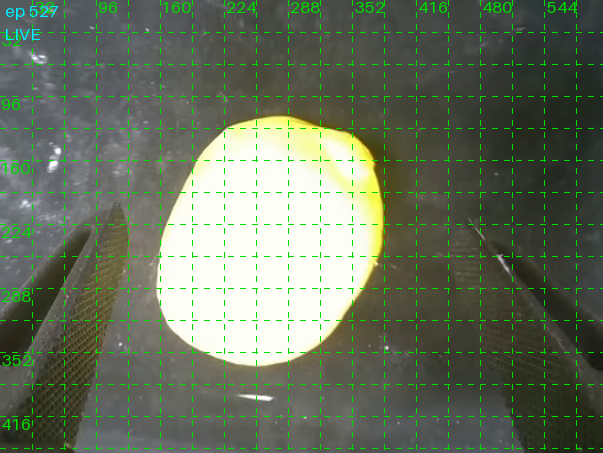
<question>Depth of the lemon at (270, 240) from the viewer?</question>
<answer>11.2 cm</answer>
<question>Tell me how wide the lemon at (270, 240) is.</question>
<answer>5.6 cm</answer>
